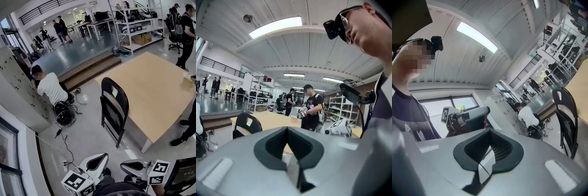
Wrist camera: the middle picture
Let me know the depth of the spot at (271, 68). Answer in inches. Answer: About 116.7 inches
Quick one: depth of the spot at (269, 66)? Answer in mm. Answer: About 2837 millimetres
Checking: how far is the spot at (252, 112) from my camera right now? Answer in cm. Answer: About 238.4 centimetres
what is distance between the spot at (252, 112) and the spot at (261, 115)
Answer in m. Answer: About 1.967 metres
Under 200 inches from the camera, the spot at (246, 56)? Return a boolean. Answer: True
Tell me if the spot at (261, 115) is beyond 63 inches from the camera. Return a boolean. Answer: False
